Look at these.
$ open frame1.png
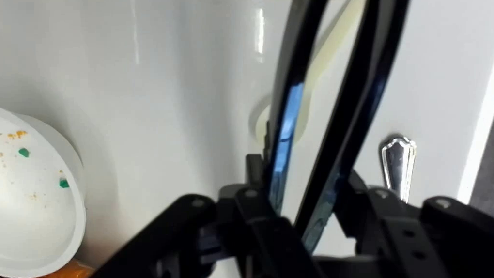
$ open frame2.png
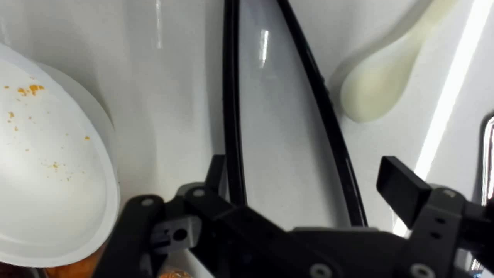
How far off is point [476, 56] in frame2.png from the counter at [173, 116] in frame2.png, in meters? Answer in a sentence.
My estimate is 0.190m.

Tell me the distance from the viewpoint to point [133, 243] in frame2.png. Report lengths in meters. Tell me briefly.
About 0.086m.

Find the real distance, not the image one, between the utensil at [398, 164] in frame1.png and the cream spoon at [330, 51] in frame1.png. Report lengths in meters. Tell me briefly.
Approximately 0.101m.

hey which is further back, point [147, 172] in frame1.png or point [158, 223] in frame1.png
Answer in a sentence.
Point [147, 172] in frame1.png is farther.

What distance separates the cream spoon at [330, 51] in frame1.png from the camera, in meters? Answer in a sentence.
It's about 0.250m away.

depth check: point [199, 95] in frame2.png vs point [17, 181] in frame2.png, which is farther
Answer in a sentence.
That's point [17, 181] in frame2.png.

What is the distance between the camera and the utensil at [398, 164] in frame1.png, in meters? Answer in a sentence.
It's roughly 0.274m from the lens.

